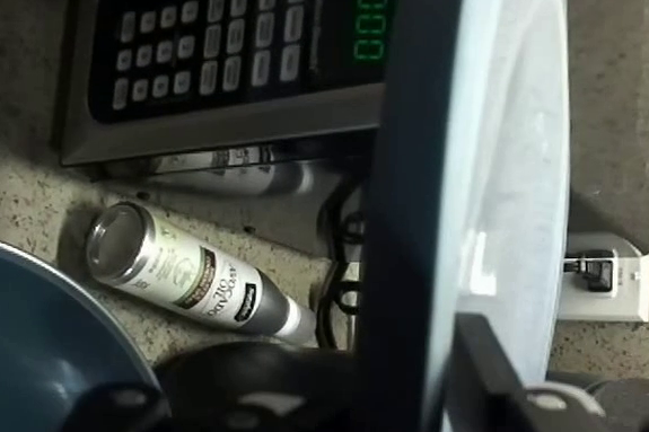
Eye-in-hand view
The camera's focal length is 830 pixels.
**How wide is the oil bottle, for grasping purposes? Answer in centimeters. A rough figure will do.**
5

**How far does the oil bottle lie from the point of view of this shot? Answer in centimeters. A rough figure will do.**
53

